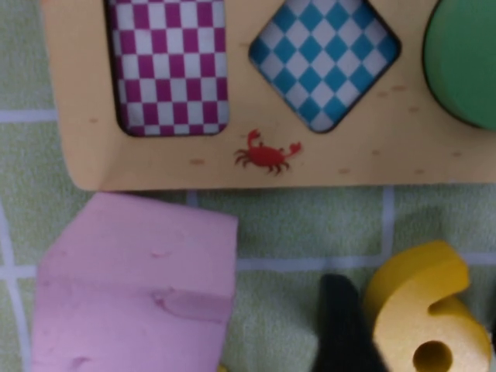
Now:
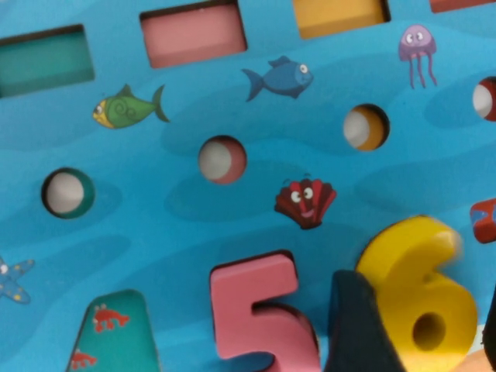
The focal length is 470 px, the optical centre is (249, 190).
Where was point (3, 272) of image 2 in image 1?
out of view
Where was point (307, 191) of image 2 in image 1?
out of view
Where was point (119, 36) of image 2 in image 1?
out of view
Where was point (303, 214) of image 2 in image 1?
out of view
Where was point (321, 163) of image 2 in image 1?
out of view
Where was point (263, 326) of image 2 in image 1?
out of view
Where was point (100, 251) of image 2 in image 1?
out of view
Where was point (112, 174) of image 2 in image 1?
out of view
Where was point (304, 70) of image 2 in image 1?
out of view
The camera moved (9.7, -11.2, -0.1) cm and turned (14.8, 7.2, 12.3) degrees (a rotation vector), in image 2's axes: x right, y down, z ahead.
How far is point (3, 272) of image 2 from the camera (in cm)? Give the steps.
In image 1: out of view, so can't triangulate
Depth by eye ≈ 11.3 cm
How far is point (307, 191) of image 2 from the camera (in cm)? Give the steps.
In image 1: out of view, so can't triangulate
Depth by eye ≈ 12.2 cm
